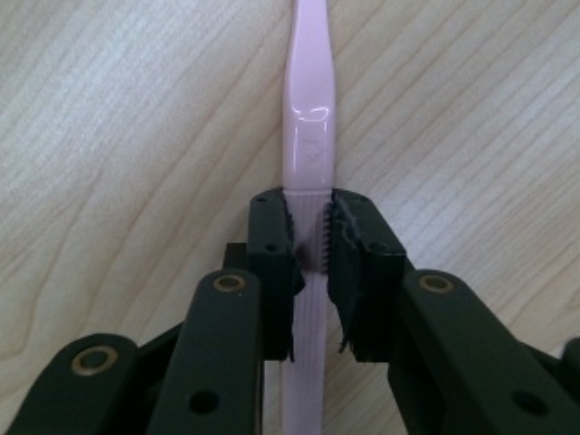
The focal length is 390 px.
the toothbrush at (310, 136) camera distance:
9.1 cm
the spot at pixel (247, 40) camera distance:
9.3 cm
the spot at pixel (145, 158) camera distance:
9.7 cm
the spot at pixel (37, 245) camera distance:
9.9 cm
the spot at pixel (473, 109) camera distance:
10.5 cm
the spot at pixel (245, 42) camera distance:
9.3 cm
